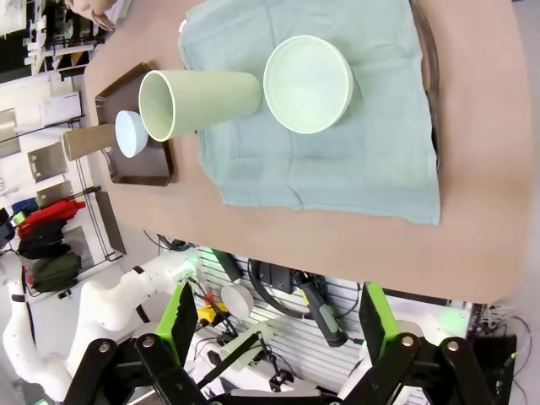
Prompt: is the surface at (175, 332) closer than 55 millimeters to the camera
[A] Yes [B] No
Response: [B] No

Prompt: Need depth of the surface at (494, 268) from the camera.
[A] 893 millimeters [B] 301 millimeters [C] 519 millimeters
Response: [B] 301 millimeters

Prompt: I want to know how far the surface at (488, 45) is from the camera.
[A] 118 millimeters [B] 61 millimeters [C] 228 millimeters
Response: [C] 228 millimeters

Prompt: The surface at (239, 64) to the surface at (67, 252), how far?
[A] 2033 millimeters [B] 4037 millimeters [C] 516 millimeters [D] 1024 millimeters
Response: [B] 4037 millimeters

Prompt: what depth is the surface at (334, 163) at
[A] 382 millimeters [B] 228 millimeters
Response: [A] 382 millimeters

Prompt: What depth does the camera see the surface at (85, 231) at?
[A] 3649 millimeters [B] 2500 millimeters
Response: [A] 3649 millimeters

